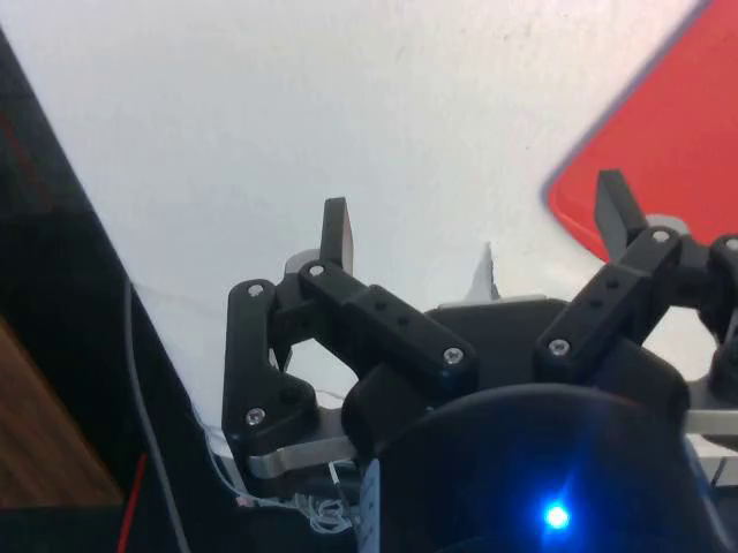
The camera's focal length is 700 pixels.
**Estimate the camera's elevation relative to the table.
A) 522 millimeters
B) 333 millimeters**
A

